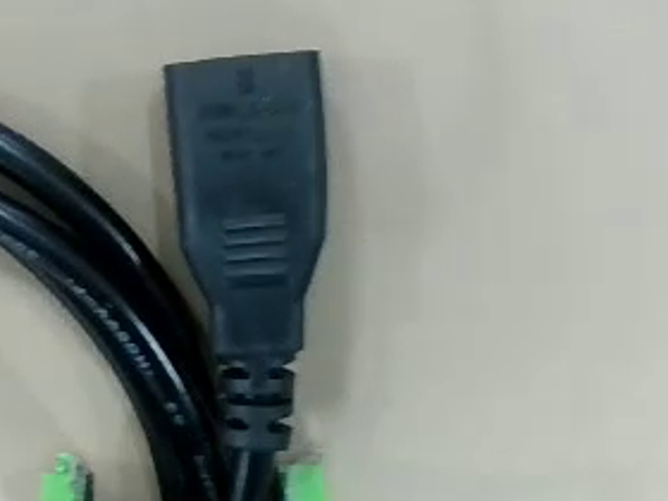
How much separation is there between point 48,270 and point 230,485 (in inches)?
1.75

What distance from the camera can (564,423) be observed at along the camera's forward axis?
0.158 metres

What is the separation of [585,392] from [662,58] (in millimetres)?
62

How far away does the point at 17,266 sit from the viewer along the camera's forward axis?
5.23 inches

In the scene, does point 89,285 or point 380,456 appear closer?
point 89,285

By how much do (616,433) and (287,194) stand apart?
0.278 feet

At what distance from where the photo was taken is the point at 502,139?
0.467ft

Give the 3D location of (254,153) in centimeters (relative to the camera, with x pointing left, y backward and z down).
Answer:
(1.1, -12.0, -1.4)

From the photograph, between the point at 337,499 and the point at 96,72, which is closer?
the point at 96,72

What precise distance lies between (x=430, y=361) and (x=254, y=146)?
0.053 metres

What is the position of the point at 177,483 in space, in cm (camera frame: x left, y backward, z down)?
(2.5, -13.5, 3.8)

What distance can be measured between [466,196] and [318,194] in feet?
0.104

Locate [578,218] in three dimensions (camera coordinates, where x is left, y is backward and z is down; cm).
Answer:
(-4.3, -14.8, -0.6)

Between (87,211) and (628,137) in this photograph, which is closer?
(87,211)

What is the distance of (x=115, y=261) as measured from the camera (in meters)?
0.129

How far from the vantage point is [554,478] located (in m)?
0.161

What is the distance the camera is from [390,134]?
0.455ft

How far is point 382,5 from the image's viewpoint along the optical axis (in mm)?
133

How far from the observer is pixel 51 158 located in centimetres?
12.5

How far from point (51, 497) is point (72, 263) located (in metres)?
0.038

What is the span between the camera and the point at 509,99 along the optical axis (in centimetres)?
14.1
